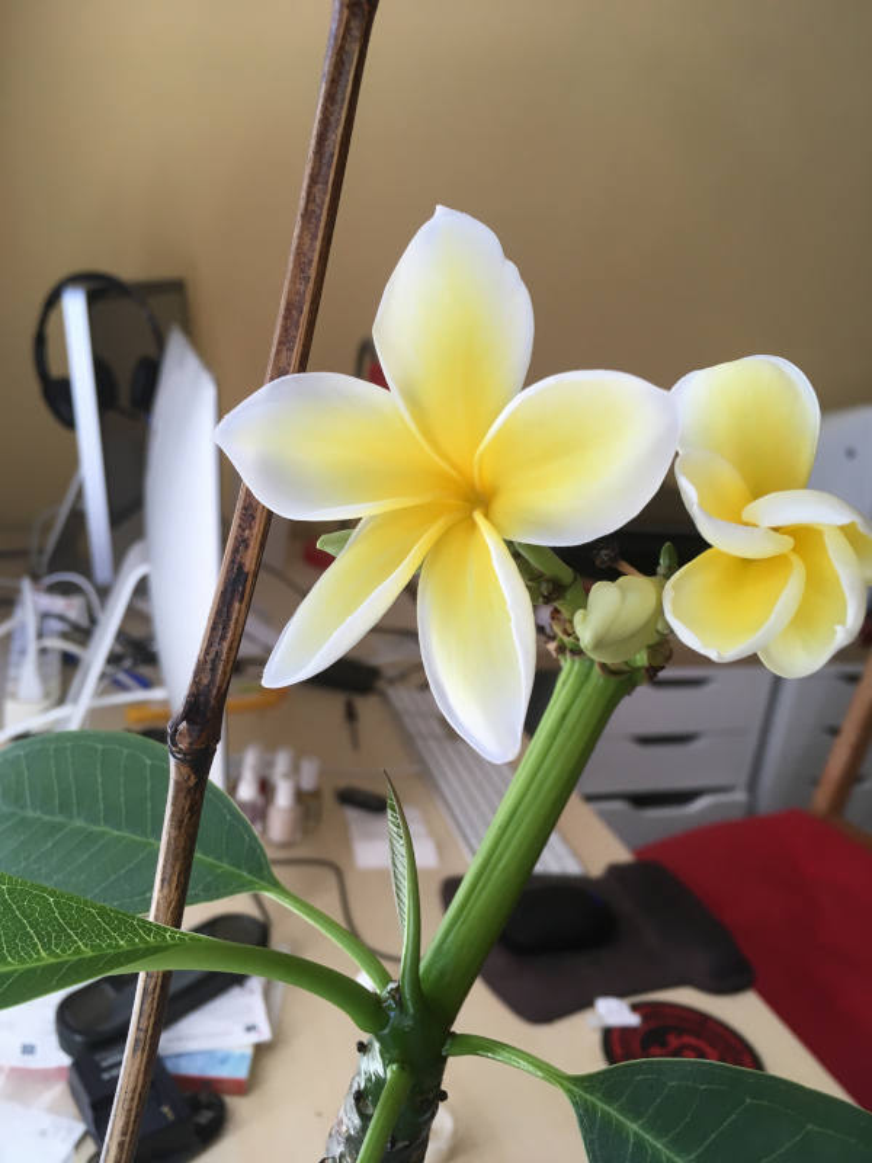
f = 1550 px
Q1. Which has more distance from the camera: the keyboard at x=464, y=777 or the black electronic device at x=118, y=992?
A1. keyboard

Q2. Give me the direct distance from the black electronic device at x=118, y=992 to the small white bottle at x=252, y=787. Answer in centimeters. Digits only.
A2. 28.1

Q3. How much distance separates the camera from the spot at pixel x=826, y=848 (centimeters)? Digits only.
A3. 176.8

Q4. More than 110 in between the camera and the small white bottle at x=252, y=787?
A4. no

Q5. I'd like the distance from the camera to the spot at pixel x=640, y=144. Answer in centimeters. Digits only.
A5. 228.6

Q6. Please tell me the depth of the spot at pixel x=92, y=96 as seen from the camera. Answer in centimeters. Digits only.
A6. 196.4

